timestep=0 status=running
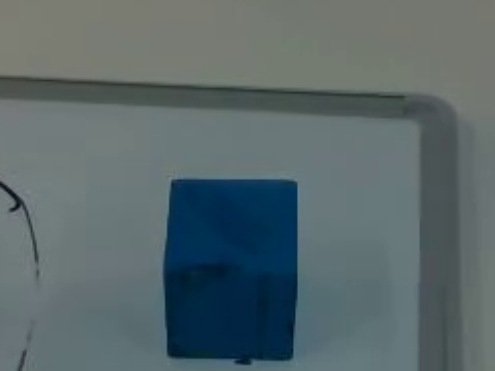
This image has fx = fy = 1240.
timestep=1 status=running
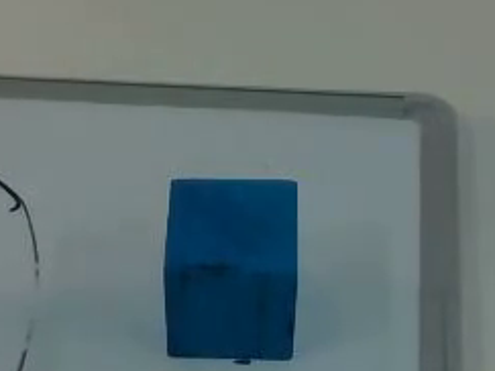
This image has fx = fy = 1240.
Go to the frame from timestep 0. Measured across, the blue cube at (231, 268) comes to 1.9 inches.
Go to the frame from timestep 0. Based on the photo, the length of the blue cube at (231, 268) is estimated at 2.7 inches.
